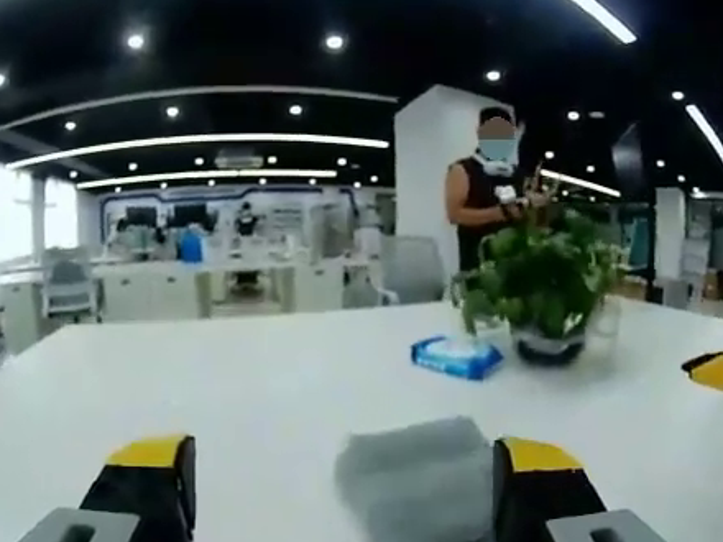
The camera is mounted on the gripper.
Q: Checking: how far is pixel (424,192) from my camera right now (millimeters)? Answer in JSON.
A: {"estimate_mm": 3755}
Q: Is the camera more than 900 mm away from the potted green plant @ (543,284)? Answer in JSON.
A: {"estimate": false}
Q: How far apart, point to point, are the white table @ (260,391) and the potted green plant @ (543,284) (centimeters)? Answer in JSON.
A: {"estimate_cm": 55.1}
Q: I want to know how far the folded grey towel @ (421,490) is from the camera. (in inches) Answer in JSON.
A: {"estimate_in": 12.1}
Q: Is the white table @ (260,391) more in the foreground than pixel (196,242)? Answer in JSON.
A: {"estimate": true}
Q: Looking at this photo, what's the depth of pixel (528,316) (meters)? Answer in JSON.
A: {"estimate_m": 0.619}
